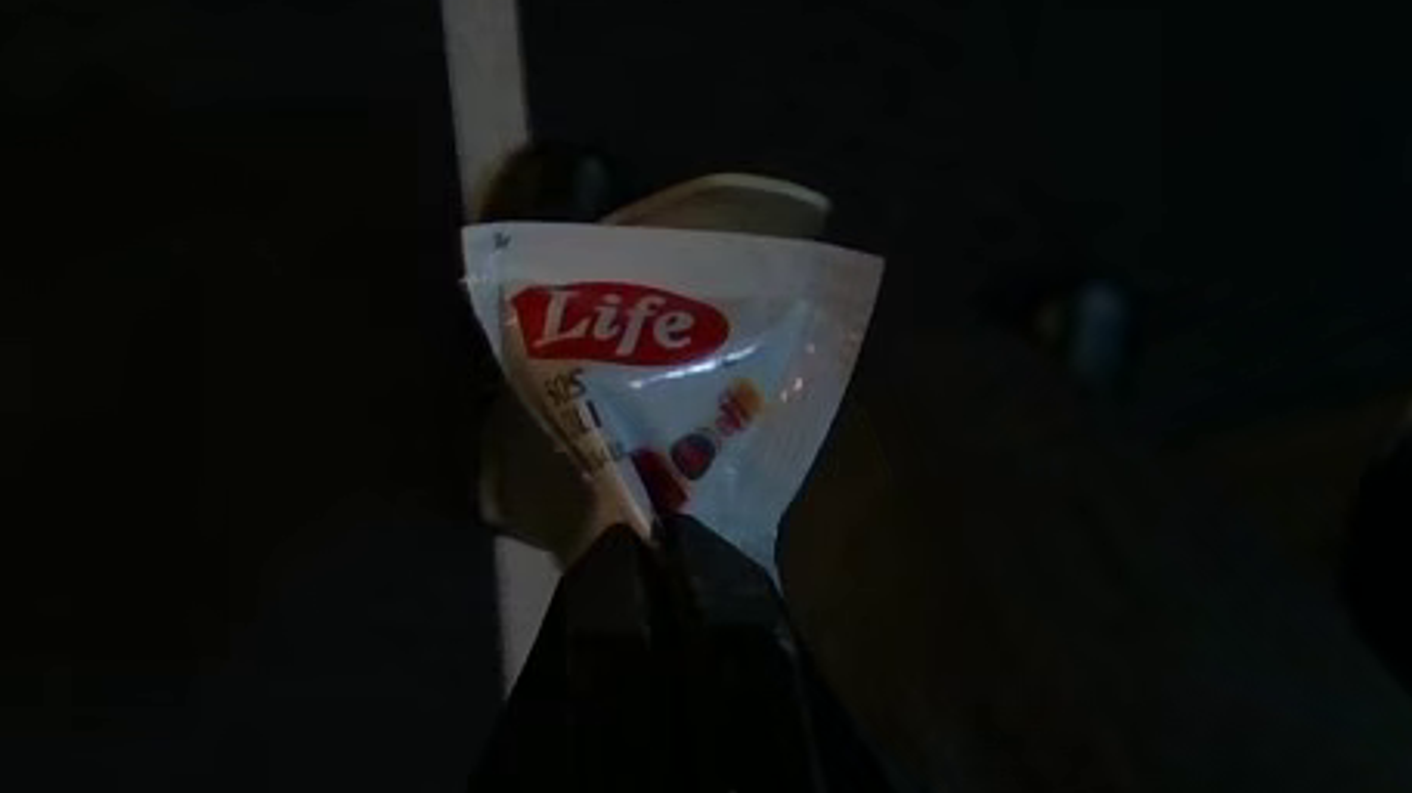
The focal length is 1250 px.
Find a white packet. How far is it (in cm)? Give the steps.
Position in the image: (679, 357)
Endpoints: (479, 319), (831, 417)
Size in pixels = sqrt((831 - 479)**2 + (417 - 319)**2) = 365 px
True size ~ 3.6 cm
Distance = focal length * true size / size in pixels = 1250 * 3.6 / 365 = 12.3 cm
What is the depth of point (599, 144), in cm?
52.8
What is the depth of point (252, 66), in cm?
49.5
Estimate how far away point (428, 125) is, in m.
0.510
